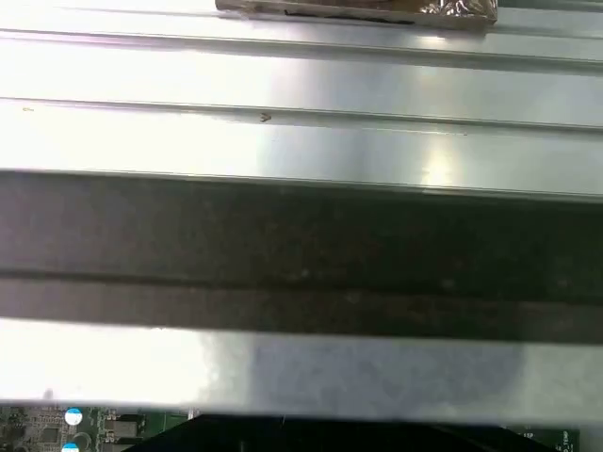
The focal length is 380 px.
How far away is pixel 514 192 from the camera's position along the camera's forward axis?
210 millimetres

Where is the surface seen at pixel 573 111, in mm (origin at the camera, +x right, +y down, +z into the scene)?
(158, -68, 212)

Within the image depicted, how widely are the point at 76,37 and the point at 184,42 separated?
0.201ft

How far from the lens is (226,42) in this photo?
213 millimetres

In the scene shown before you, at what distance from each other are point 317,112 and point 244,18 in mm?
69

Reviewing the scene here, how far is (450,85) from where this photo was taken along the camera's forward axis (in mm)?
213

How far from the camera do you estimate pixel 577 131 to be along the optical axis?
0.214 m

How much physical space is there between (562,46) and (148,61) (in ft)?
0.783

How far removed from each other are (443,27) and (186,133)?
6.27 inches

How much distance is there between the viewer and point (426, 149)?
21.3 cm

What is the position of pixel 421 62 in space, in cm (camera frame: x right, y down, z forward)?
(7.0, -9.7, 21.4)

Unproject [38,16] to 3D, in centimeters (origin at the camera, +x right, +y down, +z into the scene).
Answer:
(-14.9, -12.2, 21.1)

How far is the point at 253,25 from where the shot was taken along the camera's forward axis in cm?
21.3

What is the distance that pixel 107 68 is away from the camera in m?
0.210

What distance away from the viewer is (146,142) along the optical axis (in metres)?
0.211

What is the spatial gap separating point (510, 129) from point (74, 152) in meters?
0.249

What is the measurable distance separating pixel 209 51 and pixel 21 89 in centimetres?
10.8

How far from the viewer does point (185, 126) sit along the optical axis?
0.696 ft
